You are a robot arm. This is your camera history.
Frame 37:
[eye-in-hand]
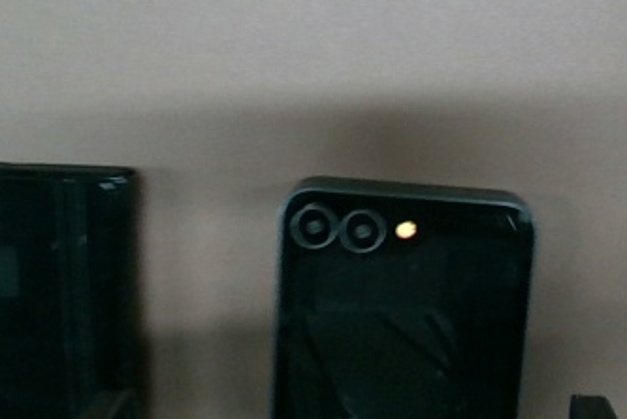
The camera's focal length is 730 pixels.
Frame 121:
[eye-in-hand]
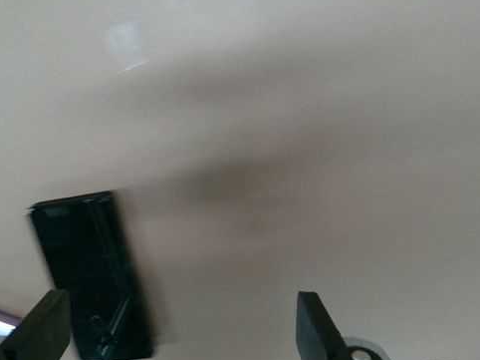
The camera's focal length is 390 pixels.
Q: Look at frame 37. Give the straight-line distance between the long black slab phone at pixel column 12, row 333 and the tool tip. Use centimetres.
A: 11.2 cm.
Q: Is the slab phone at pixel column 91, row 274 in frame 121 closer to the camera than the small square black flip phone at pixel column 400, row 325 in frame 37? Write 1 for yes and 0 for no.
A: 0
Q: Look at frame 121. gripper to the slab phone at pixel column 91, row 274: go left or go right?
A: Left.
